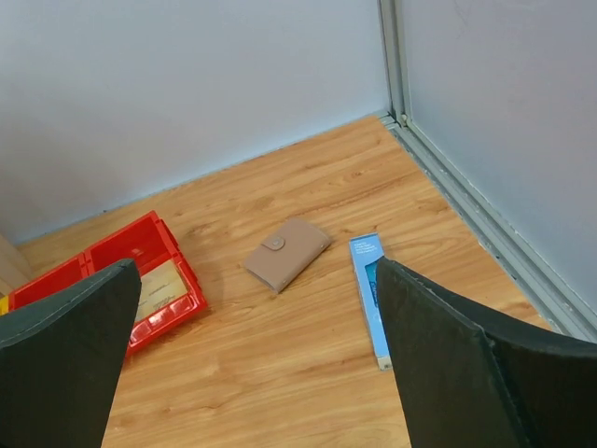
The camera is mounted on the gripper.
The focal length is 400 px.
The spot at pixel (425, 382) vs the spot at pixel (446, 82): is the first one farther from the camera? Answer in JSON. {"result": false}
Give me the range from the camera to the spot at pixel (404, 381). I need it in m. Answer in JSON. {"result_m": 0.125}
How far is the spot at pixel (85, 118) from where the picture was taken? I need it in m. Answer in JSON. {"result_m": 0.668}
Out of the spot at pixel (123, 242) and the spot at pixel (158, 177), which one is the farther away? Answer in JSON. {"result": "spot at pixel (158, 177)"}
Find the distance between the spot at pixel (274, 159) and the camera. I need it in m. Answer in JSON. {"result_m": 0.746}
